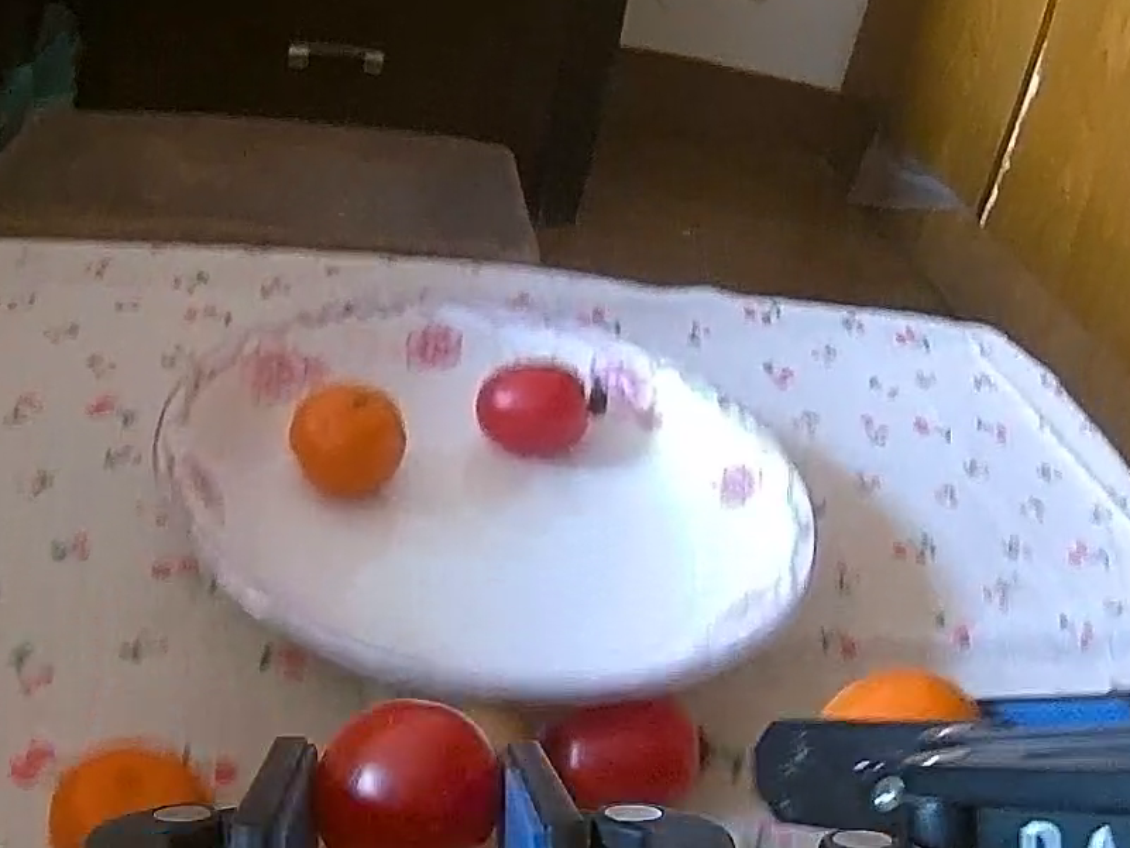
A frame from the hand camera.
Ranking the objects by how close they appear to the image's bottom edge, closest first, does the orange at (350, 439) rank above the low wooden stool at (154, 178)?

yes

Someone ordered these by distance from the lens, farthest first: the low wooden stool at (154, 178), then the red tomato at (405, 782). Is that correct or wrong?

correct

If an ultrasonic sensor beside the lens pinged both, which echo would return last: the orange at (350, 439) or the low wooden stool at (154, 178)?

the low wooden stool

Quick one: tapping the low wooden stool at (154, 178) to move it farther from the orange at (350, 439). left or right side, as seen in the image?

right

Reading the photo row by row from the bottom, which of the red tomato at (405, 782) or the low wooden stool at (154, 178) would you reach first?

the red tomato

